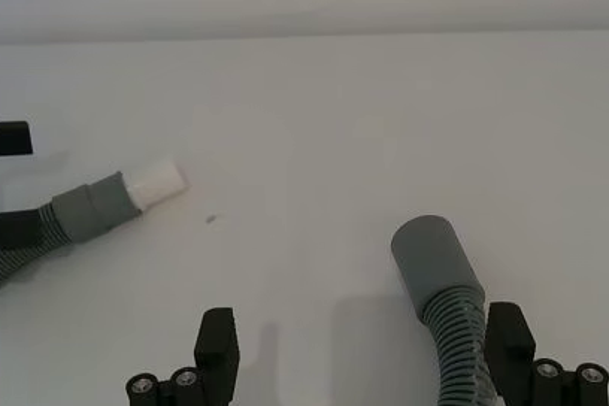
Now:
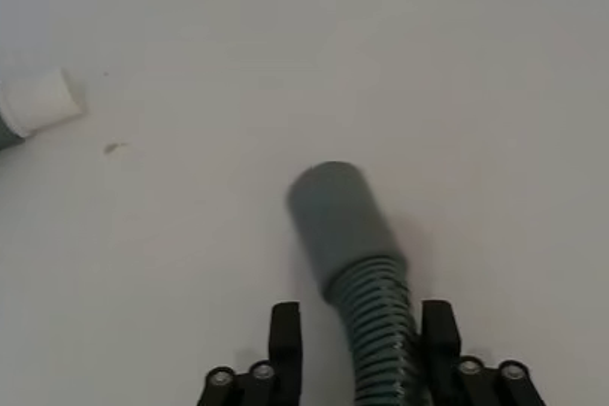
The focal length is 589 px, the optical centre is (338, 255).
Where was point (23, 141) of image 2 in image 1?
[140, 214]
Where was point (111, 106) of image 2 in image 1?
[206, 185]
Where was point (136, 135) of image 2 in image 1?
[229, 206]
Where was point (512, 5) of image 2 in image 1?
[518, 85]
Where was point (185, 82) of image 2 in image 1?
[263, 163]
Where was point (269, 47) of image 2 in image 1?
[326, 131]
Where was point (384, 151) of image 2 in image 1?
[426, 206]
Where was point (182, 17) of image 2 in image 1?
[254, 112]
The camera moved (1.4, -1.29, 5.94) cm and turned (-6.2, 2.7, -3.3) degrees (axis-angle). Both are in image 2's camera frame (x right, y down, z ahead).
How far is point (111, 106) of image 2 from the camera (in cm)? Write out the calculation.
In image 1: (206, 185)
Lens distortion: small
Without the rotation = (206, 185) rotated by (6.2, -2.7, 3.3) degrees = (180, 109)
Shift in x = 180 - 111 = 69 px
Pixels from centre = 180 - 338 = -158 px
Depth = (focal length * move right - pixels from centre * move ahead) / shift = (589 * 1.4 - (-158) * 5.94) / 69 = (824.6 - (-938.52)) / 69 = 1763.12 / 69 = 25.6 cm
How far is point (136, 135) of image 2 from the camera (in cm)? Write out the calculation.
In image 1: (229, 206)
Lens distortion: small
Without the rotation = (229, 206) rotated by (6.2, -2.7, 3.3) degrees = (203, 133)
Shift in x = 203 - 136 = 67 px
Pixels from centre = 203 - 338 = -135 px
Depth = (focal length * move right - pixels from centre * move ahead) / shift = (589 * 1.4 - (-135) * 5.94) / 67 = (824.6 - (-801.9)) / 67 = 1626.5 / 67 = 24.3 cm
